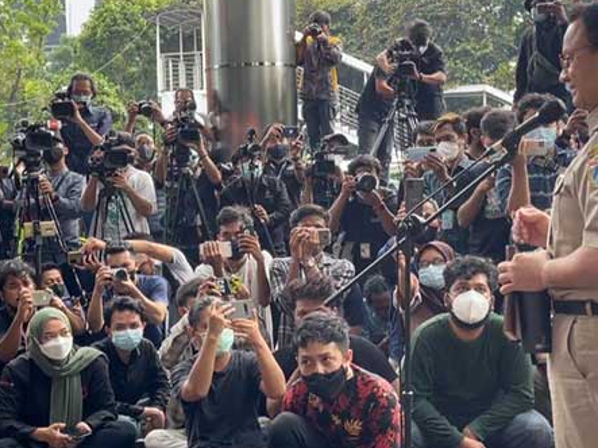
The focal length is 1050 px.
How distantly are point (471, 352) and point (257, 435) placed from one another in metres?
0.93

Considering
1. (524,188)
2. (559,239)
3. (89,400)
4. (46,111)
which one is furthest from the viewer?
(46,111)

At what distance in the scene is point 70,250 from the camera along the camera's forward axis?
19.1 ft

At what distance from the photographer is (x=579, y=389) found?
2.26m

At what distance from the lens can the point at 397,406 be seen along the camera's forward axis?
3487 millimetres

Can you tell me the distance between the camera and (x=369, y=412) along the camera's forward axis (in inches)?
136

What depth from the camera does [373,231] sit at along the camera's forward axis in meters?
5.71

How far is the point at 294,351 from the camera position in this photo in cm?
413

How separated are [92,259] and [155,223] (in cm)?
137

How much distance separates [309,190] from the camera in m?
6.22

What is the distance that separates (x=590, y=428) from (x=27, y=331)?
10.2 feet

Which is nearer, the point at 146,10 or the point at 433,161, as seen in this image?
the point at 433,161

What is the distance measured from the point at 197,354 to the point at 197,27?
24.9 ft

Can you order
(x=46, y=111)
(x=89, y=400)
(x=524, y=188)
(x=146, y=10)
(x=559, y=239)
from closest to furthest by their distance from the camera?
(x=559, y=239), (x=524, y=188), (x=89, y=400), (x=46, y=111), (x=146, y=10)

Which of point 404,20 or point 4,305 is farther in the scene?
point 404,20

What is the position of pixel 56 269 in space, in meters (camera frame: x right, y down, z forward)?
(-1.27, 0.24, 5.46)

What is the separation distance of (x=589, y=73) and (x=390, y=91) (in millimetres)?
5242

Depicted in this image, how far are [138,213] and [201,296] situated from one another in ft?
5.67

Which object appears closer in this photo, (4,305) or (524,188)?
(524,188)

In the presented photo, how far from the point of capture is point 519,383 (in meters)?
4.27

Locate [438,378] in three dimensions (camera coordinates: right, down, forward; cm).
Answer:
(57, 63, 429)

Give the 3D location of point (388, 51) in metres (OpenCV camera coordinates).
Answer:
(0.63, -1.21, 7.39)

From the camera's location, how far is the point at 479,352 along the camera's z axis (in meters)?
4.25
